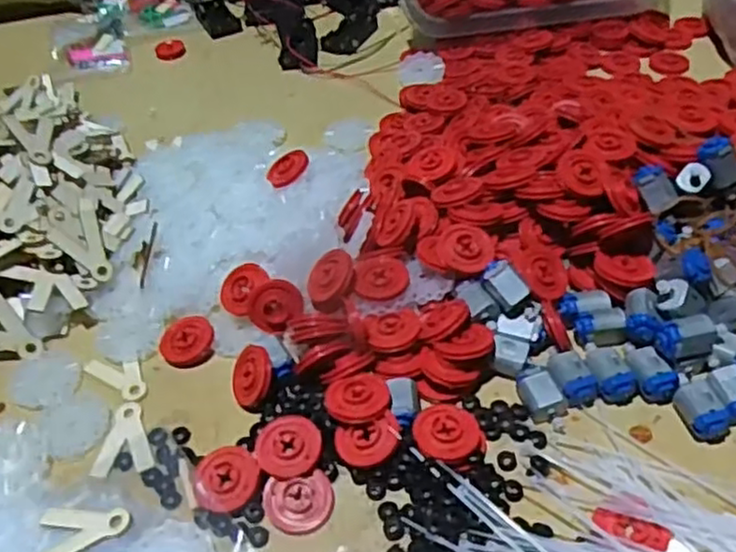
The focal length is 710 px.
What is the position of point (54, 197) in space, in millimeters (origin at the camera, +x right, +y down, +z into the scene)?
(-198, -49, 452)

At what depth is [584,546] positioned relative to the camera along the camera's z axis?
314 millimetres

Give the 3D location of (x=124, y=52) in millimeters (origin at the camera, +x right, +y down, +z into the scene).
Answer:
(-232, -212, 678)

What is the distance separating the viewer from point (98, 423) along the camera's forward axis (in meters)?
0.387

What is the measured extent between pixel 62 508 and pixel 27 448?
0.136 feet

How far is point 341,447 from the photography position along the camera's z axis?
0.353 metres

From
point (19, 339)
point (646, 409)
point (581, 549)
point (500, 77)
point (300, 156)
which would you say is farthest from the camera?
point (500, 77)

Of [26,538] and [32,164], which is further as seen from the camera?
[32,164]

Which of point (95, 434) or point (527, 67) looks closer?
point (95, 434)

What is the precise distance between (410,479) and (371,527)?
0.029 meters

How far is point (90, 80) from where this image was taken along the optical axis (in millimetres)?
655

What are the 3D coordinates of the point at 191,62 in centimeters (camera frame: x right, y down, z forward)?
(-16.5, -20.0, 66.7)

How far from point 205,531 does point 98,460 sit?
0.075 metres

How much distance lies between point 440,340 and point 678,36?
415mm

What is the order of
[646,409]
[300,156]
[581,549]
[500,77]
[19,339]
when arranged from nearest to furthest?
[581,549] → [646,409] → [19,339] → [300,156] → [500,77]

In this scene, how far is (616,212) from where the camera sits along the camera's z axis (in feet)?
1.316

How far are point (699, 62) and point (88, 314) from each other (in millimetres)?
523

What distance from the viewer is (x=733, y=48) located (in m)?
0.591

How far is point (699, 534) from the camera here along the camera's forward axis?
0.313 metres

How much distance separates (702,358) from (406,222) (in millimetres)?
179

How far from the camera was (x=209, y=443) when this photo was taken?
37.8 cm

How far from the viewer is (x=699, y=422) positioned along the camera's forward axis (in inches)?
13.79

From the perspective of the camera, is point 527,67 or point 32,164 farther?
point 527,67
